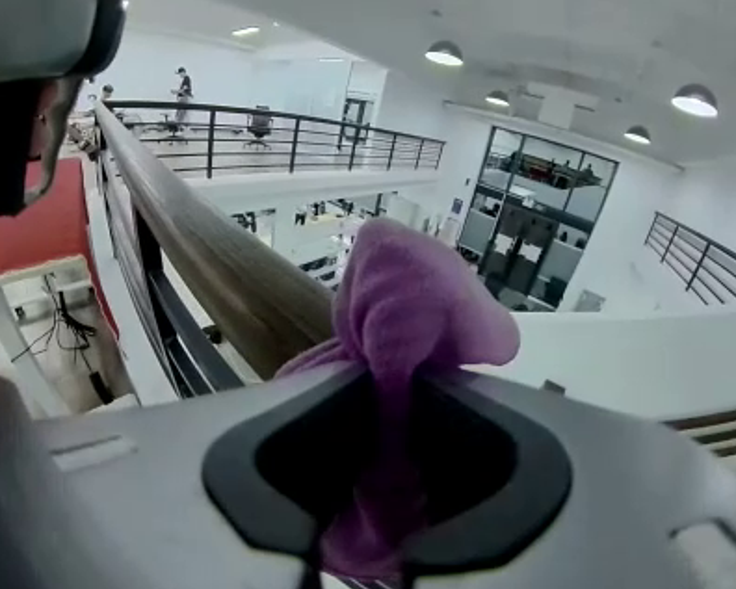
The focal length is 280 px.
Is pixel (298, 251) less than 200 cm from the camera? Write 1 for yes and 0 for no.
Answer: 0
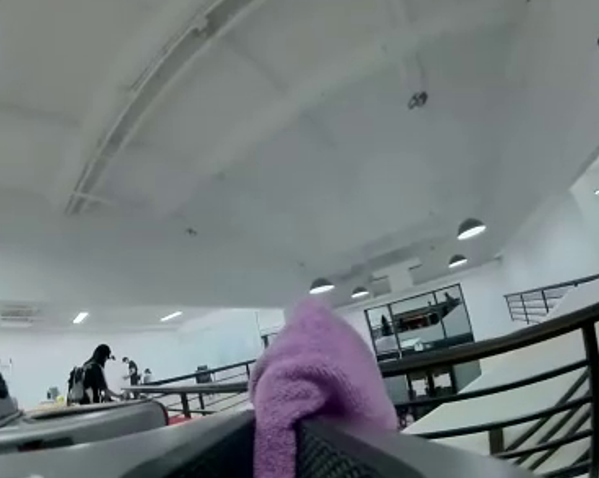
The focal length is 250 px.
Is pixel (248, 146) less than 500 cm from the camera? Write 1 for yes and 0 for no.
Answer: 1
